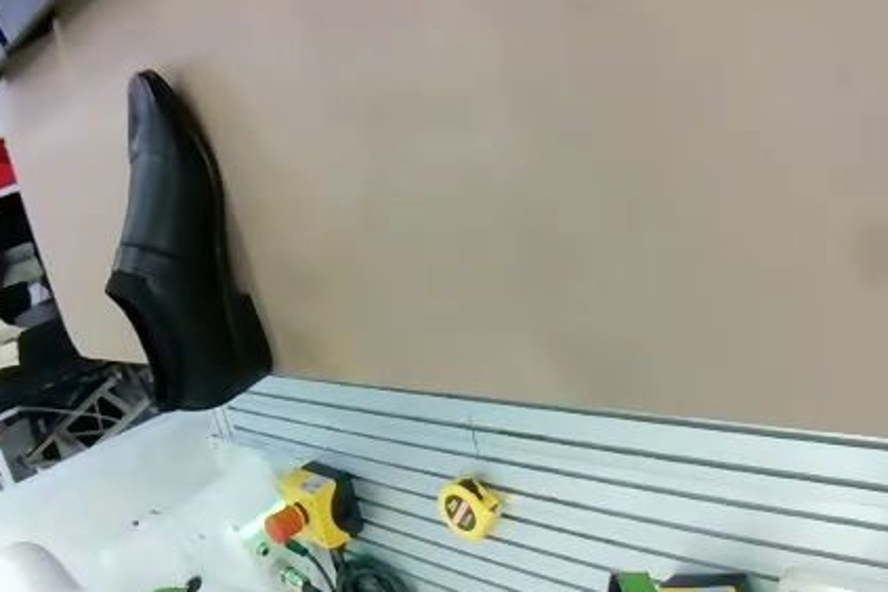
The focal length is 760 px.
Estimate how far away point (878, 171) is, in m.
0.246
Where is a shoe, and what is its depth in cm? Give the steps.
Position in the image: (196, 324)
Opposite edges: (116, 257), (225, 226)
Apparent span = √((225 − 116)² + (257 − 226)²) = 113 px
Real span ≈ 8.9 cm
Depth = focal length × real span / apparent span = 760 × 8.9 / 113 = 59.9 cm
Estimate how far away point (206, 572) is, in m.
0.916
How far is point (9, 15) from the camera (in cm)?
60.5
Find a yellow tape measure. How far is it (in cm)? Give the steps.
Position in the image: (467, 502)
Opposite edges: (447, 486), (490, 529)
Apparent span = √((490 − 447)² + (529 − 486)²) = 61 px
Real span ≈ 5.8 cm
Depth = focal length × real span / apparent span = 760 × 5.8 / 61 = 72.3 cm
